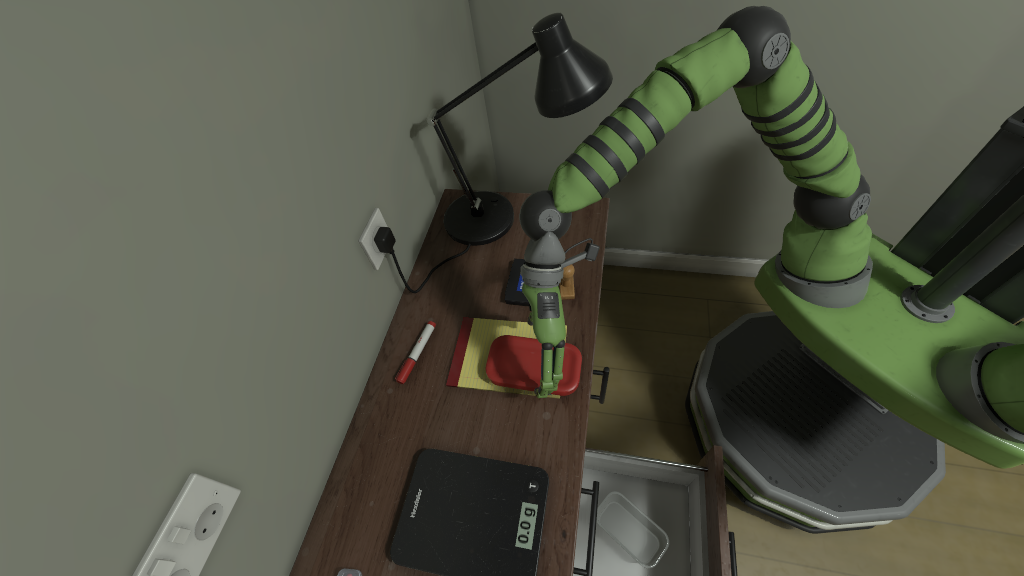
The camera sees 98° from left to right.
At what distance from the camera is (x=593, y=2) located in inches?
45.11

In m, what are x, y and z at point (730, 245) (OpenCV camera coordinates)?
(0.853, -0.166, 1.743)

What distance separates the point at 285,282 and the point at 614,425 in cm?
124.7

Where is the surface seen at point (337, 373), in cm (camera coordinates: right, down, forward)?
(-29.6, 14.5, 75.7)

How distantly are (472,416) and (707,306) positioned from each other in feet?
4.324

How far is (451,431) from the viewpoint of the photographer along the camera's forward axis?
0.779m

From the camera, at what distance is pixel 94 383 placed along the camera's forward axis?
1.274 ft

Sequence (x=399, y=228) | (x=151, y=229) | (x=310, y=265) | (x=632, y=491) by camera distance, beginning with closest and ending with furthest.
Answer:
1. (x=151, y=229)
2. (x=310, y=265)
3. (x=399, y=228)
4. (x=632, y=491)

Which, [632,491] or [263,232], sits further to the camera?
[632,491]

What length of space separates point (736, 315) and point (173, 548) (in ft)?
5.856

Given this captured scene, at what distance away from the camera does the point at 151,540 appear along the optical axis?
0.455 metres

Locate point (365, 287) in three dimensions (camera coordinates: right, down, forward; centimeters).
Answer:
(-26.9, -0.1, 82.0)

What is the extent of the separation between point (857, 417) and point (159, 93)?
1613mm

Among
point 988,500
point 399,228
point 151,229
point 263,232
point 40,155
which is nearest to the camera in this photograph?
point 40,155

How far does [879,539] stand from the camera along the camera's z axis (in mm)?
1281

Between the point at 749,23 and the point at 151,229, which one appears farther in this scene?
the point at 749,23

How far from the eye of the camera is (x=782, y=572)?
1.260 meters

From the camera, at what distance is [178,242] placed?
1.484 ft

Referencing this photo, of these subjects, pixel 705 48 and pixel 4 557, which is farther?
pixel 705 48

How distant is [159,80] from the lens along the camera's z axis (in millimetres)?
418

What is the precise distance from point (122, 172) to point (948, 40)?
1616 millimetres

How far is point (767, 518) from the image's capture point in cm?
134.0

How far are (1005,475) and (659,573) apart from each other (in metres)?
1.199
